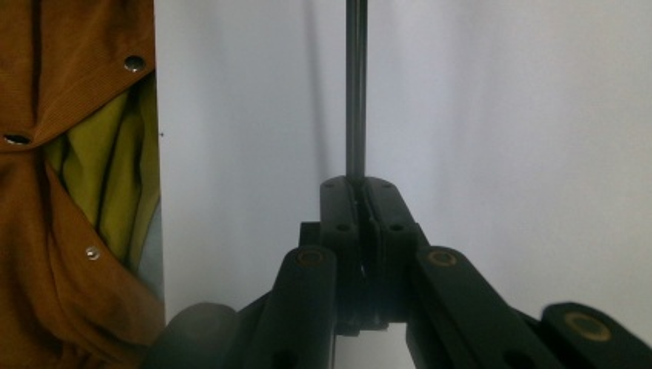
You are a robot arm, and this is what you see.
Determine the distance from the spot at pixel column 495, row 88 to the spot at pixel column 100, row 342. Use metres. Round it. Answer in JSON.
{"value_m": 0.35}
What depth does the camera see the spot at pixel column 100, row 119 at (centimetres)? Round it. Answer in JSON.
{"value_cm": 24}
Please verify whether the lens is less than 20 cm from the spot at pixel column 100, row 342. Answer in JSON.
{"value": false}
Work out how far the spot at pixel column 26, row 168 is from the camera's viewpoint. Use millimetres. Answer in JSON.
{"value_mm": 219}
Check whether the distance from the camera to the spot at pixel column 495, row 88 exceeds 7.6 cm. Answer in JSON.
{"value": true}
